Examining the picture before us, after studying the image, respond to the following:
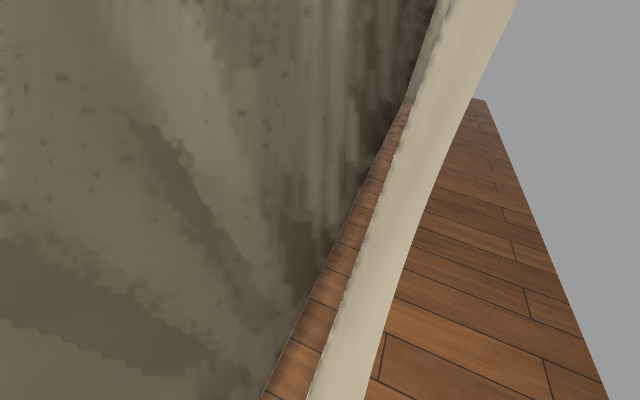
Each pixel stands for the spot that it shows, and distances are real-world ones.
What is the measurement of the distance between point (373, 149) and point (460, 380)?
888 millimetres

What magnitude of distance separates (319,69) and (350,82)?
0.15 meters

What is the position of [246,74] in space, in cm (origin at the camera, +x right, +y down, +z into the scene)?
(-4.4, -7.5, 15.5)

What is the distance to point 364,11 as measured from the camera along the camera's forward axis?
13.14 inches

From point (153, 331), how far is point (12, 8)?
15.7 cm

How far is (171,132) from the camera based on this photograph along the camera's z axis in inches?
4.67

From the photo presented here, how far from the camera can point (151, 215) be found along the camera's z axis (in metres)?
0.12

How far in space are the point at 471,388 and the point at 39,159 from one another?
91.3 cm

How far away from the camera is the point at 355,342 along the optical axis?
3.1 centimetres

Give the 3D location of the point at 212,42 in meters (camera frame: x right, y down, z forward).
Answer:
(-0.051, -0.074, 0.123)

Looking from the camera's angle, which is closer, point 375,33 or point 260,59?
point 260,59

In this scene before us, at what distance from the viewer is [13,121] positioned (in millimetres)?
70

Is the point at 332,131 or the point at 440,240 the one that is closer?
the point at 332,131

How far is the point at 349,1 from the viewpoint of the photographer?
27.2 centimetres

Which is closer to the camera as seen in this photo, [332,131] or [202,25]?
[202,25]

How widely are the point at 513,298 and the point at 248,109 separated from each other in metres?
1.11

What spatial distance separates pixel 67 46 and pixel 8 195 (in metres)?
0.05

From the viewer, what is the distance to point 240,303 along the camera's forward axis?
0.903 ft

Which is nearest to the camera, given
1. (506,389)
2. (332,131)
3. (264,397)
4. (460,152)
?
(332,131)

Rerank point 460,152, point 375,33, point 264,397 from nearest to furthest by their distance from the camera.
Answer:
point 375,33, point 264,397, point 460,152

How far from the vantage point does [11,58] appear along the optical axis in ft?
0.21

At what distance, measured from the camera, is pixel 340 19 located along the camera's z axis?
0.872 feet

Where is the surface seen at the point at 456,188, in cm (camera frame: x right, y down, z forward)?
(74.6, -6.3, 142.4)
